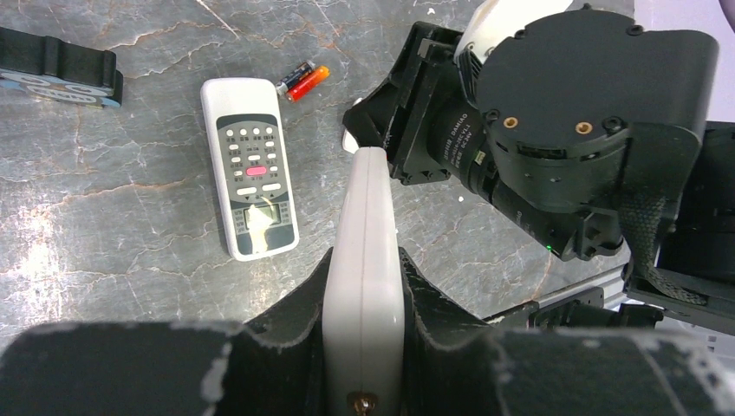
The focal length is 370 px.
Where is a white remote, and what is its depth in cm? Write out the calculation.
Location: (251, 169)
Endpoints: (236, 78), (264, 256)
Size in the image = √((264 − 236)² + (256 − 78)²) = 180 px
Physical size ≈ 13.2 cm
Depth = focal length × physical size / size in the image = 370 × 13.2 / 180 = 27.1 cm
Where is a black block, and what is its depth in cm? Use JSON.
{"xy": [56, 65], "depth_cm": 17.1}
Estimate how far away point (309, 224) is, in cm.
32.1
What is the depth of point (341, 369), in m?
0.075
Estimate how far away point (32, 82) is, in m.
0.183
